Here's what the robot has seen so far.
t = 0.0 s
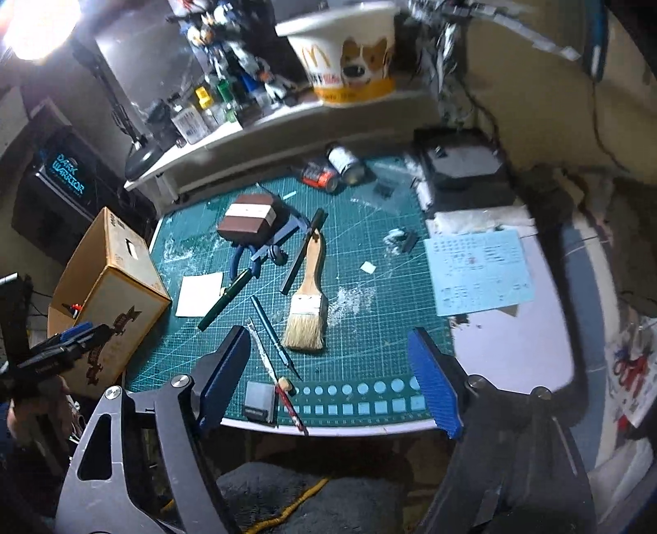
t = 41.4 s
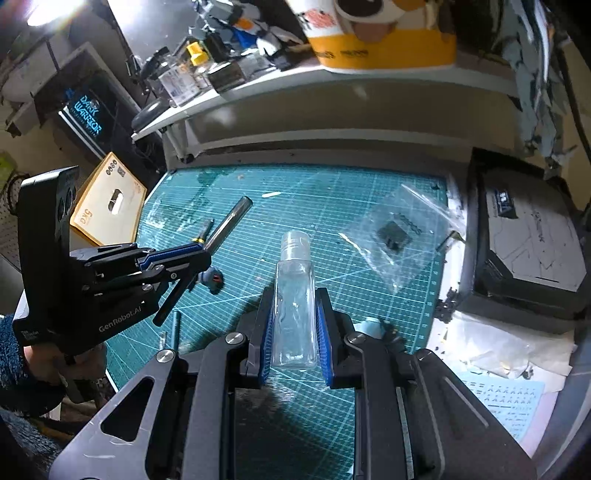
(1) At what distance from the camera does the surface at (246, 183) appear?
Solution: 33.9 cm
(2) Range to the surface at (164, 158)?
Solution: 56.1 cm
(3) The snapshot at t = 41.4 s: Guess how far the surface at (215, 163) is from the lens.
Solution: 42.0 cm
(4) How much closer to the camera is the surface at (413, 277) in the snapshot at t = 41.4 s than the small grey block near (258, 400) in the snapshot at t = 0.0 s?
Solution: 10.0 cm
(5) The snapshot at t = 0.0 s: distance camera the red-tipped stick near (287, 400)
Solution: 28.0 cm
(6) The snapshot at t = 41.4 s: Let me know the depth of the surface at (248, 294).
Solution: 23.2 cm
